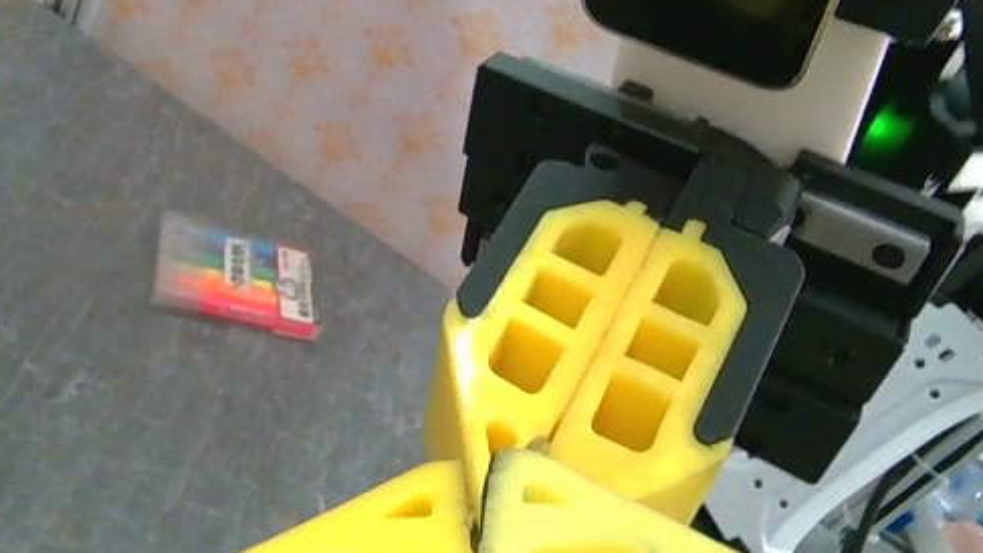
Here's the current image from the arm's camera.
Question: If you stood behind the camera looking the way it points, which hand would be on the side of the green light: right or left?
Answer: Right

Question: To drag the green light toward the centre of the photo, which way should it be pulled, right or left?
Answer: Left

